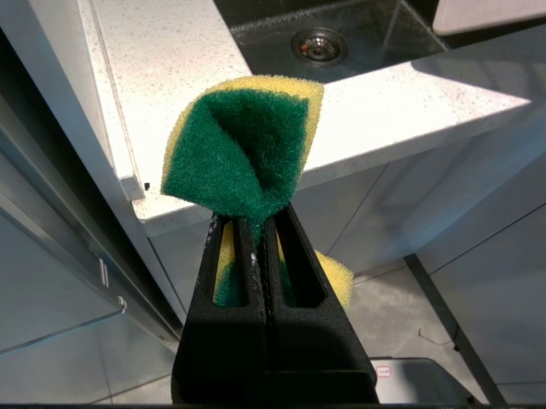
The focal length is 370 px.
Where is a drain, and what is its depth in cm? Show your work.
Location: (318, 45)
Edge pixels: (291, 41), (347, 52)
Apparent size = √((347 - 291)² + (52 - 41)²) = 57 px
Physical size ≈ 11.9 cm
Depth = focal length · physical size / apparent size = 370 · 11.9 / 57 = 77.2 cm
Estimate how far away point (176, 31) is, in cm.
44.8
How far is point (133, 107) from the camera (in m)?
0.398
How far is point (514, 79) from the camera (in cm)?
41.3
